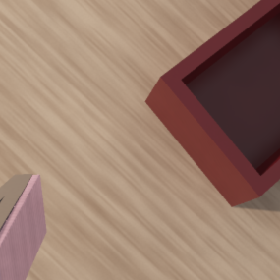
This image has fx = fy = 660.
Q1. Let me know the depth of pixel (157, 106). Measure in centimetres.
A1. 32.0 cm or so.

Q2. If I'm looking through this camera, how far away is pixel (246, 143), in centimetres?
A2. Pixel (246, 143) sits about 33.3 cm away.

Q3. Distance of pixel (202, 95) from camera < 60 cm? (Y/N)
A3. Y

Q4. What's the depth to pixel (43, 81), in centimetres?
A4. It's roughly 32.7 cm from the lens.

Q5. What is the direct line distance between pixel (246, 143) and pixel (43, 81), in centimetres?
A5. Straight line: 10.6 cm.

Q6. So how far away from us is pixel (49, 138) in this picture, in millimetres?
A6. Pixel (49, 138) sits about 321 mm away.

